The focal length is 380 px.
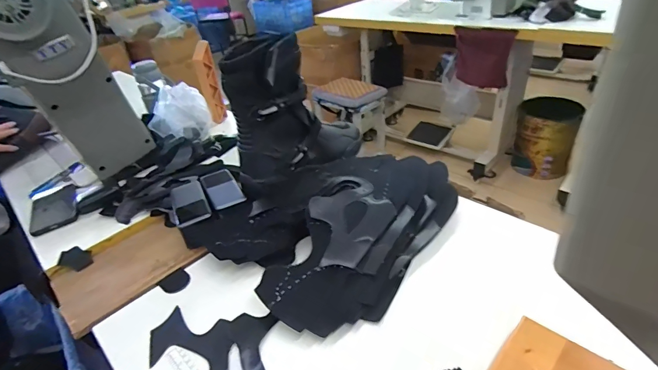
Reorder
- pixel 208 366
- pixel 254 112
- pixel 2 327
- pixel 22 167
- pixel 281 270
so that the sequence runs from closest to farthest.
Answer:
pixel 208 366, pixel 281 270, pixel 254 112, pixel 2 327, pixel 22 167

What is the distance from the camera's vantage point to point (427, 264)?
0.538m

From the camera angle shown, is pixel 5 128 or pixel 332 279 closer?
pixel 332 279

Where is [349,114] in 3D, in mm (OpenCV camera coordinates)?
(115, -402, 2173)

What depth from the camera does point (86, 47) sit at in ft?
2.433

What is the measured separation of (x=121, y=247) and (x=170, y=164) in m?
0.243

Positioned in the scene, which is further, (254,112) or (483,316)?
(254,112)

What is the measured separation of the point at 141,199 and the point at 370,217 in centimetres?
47.6

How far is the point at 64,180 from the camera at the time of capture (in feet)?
2.927

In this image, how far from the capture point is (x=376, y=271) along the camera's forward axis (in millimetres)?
505

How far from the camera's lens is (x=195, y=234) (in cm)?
61.3

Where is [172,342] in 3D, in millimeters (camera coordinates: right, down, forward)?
(-196, 197, 475)

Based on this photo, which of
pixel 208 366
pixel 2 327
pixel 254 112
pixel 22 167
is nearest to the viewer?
pixel 208 366

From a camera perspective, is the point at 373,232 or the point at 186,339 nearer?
the point at 186,339

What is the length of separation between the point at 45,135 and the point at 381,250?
1.001 m

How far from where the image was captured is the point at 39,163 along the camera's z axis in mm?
1064

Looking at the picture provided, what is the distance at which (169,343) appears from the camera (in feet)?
1.556

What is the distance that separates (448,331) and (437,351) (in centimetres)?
3.2

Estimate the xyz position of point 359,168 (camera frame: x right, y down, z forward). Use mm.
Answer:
(54, -29, 680)

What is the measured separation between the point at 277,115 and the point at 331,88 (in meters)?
1.858

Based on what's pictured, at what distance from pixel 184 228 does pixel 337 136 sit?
35.7 centimetres

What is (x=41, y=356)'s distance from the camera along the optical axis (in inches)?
34.91

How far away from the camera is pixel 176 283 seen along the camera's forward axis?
571 millimetres
